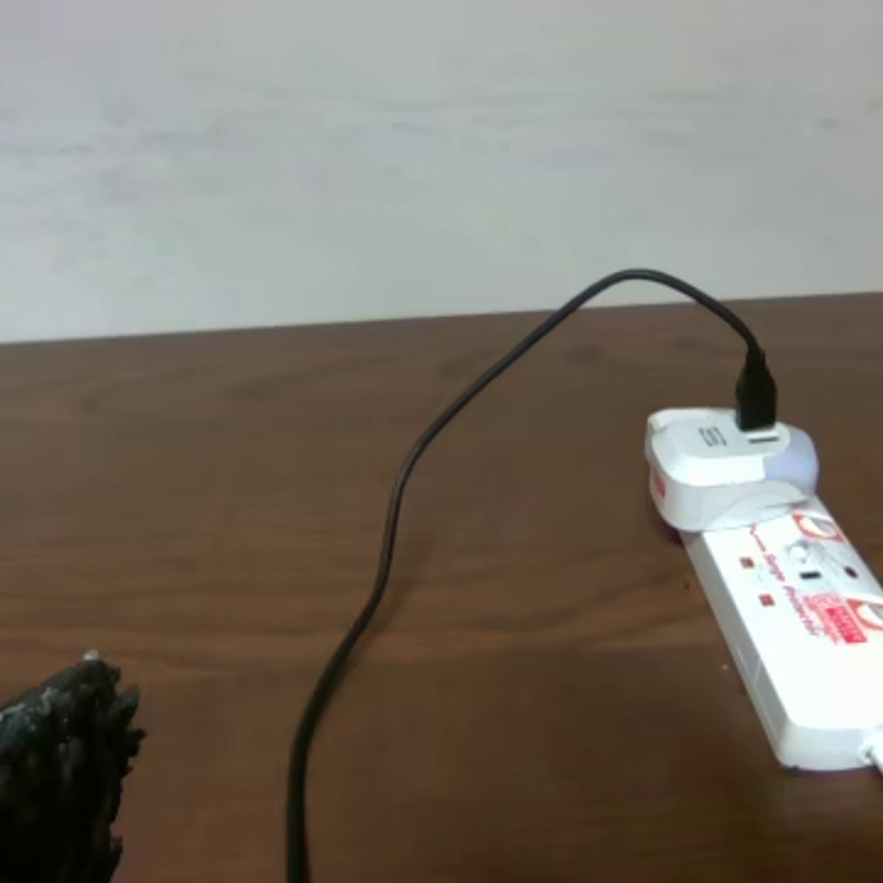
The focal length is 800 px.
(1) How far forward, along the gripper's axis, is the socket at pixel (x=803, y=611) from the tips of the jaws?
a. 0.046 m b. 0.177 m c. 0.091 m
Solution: b
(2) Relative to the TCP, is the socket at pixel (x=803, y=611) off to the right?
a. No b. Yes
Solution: b
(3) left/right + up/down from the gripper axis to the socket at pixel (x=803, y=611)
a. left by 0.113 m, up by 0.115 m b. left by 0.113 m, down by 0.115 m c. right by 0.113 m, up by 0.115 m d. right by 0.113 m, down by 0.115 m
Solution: d
